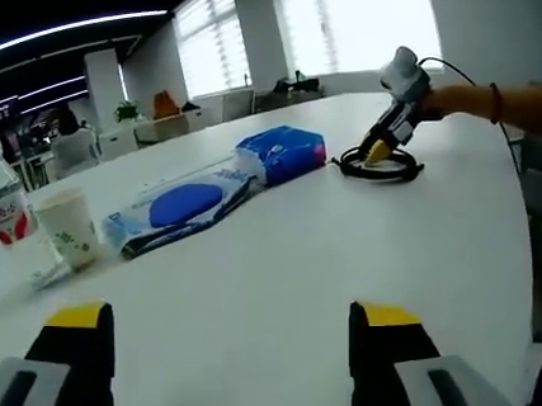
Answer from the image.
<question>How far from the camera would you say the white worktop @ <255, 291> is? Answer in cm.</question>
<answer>21.3 cm</answer>
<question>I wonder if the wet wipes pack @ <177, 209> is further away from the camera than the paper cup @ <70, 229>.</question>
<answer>yep</answer>
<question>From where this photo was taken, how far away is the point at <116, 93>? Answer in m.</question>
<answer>4.577 m</answer>
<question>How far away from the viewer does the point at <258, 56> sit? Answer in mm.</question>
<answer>3040 mm</answer>
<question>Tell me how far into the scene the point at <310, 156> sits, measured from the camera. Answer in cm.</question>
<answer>43.9 cm</answer>
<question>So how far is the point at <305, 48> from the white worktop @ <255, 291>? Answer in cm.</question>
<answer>305.2 cm</answer>
